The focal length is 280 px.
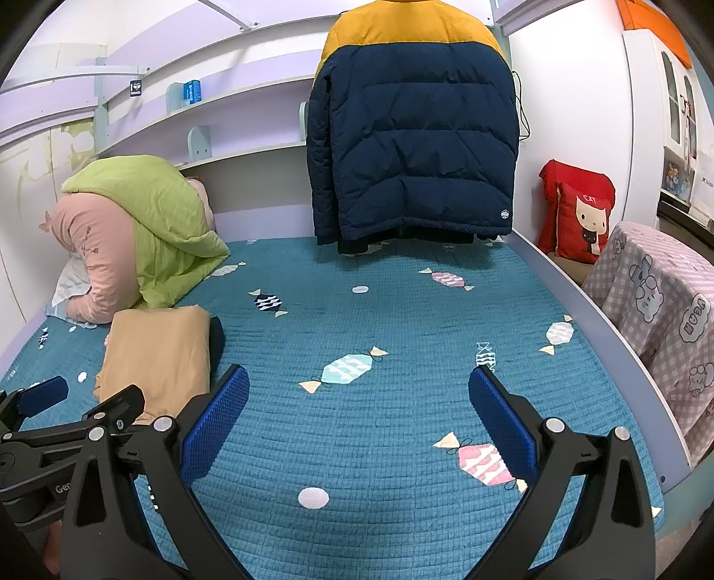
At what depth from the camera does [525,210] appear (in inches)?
40.69

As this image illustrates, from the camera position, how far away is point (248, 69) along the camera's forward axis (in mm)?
744

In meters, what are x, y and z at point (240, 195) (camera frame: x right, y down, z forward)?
(-0.488, -0.399, 1.039)

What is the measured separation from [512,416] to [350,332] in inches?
21.30

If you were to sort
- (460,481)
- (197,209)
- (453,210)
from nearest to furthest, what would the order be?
(460,481) < (453,210) < (197,209)

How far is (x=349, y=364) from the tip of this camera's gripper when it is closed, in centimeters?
41.1

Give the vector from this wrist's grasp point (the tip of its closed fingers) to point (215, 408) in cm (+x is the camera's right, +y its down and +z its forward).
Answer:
(-4.7, 0.1, -5.5)

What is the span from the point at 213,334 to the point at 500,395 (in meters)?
0.591

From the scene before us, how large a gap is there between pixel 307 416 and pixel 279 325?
0.889 ft

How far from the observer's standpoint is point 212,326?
555mm

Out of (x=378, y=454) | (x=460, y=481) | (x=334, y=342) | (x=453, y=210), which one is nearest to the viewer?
(x=460, y=481)

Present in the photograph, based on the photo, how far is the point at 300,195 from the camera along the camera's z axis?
1035 millimetres

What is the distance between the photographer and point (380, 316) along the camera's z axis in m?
0.648

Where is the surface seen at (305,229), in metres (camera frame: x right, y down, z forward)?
(-0.211, -0.250, 1.102)

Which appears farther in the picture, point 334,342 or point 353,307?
point 353,307

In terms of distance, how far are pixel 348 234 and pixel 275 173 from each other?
511mm

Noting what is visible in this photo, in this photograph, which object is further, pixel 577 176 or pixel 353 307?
pixel 577 176

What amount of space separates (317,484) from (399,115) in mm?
785

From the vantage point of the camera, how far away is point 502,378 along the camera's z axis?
0.452 m

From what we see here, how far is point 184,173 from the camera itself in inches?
37.77

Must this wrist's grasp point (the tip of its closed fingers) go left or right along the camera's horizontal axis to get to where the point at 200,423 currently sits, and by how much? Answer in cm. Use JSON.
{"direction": "left", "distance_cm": 4.7}

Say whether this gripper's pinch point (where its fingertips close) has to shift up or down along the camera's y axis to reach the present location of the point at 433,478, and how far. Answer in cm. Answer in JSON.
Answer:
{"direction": "down", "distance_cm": 23.1}

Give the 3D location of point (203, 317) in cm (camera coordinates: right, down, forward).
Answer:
(-30.9, 5.4, 49.4)

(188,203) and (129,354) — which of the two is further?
(188,203)

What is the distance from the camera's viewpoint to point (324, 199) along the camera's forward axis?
0.723 m

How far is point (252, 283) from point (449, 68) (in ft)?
2.765

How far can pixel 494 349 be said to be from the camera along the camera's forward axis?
0.518 meters
